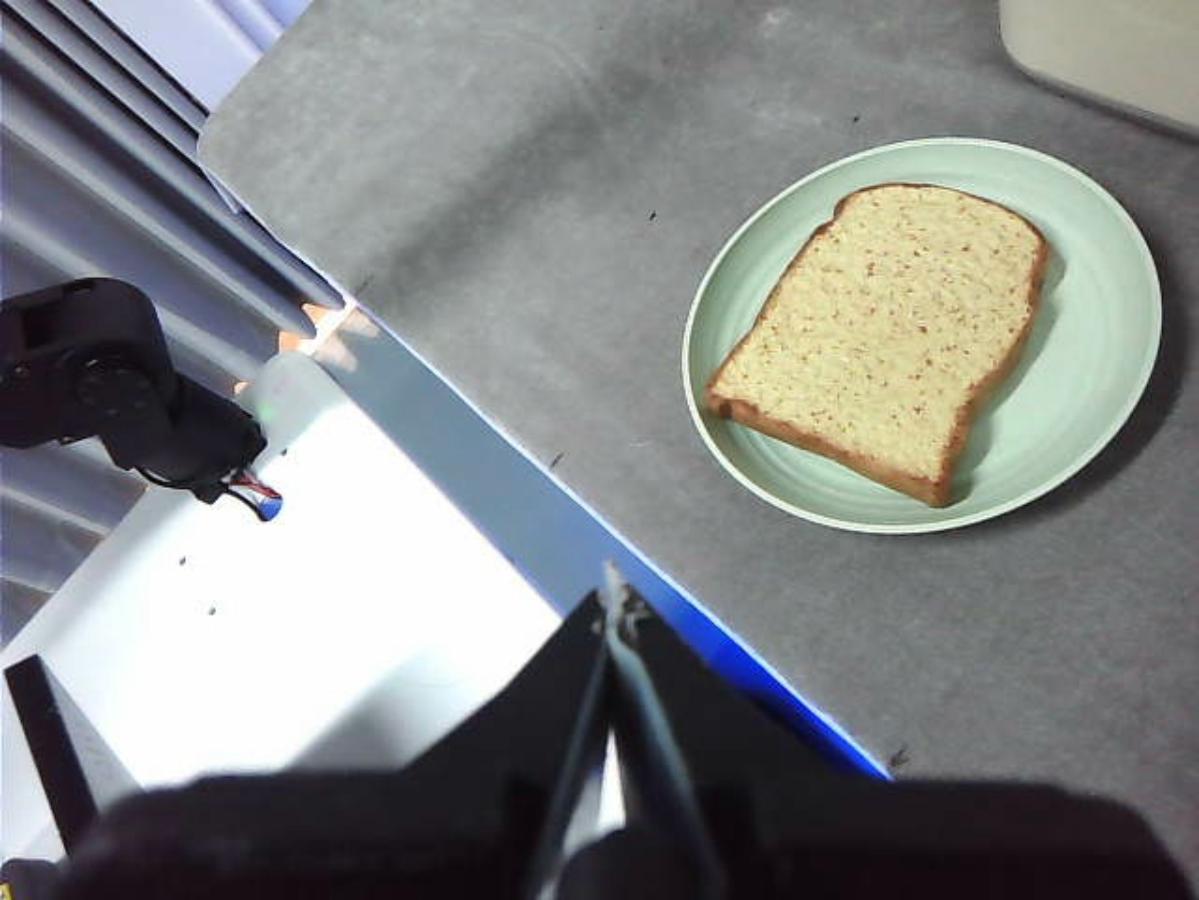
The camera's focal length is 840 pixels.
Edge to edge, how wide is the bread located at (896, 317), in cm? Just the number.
11.0
